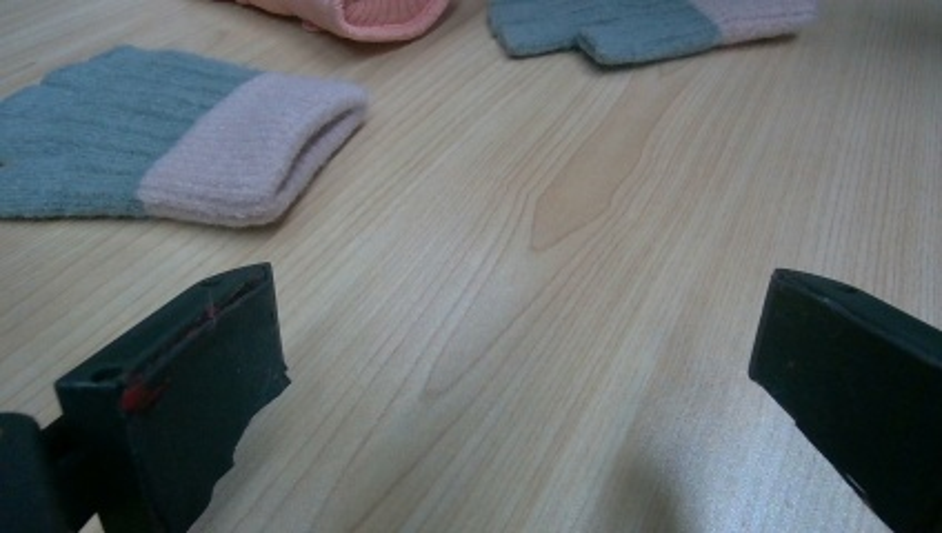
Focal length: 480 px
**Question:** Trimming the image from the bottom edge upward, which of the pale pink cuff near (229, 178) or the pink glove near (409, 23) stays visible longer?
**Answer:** the pink glove

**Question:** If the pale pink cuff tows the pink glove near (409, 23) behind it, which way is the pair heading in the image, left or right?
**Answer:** left

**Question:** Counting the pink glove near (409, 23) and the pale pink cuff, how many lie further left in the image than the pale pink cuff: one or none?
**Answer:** none

